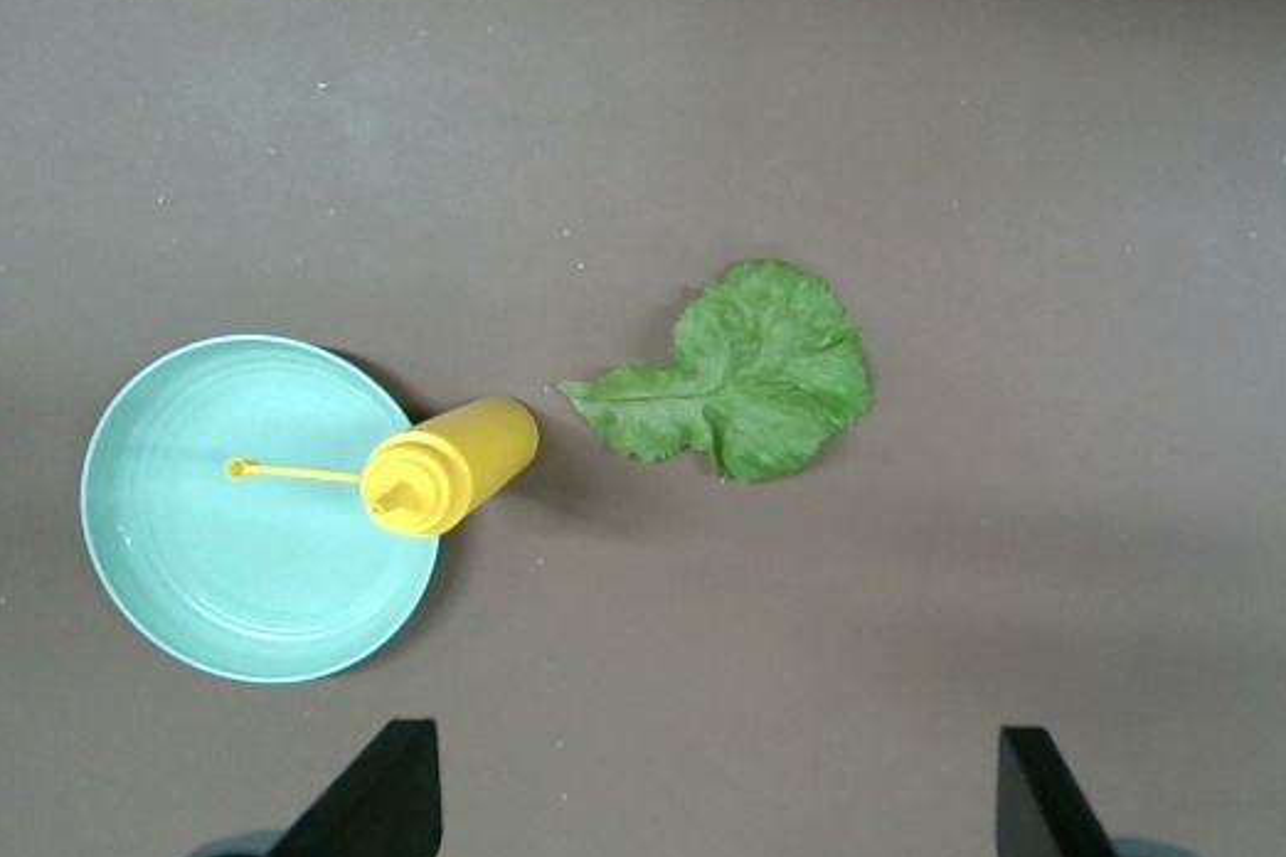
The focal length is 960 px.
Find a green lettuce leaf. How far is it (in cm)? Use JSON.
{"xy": [747, 378], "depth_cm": 54.2}
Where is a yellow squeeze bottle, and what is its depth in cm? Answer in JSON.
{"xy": [452, 464], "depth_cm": 42.8}
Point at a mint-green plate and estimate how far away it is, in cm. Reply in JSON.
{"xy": [252, 506], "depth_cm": 55.1}
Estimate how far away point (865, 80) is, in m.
0.537
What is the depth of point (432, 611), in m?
0.564
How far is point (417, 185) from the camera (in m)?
0.538
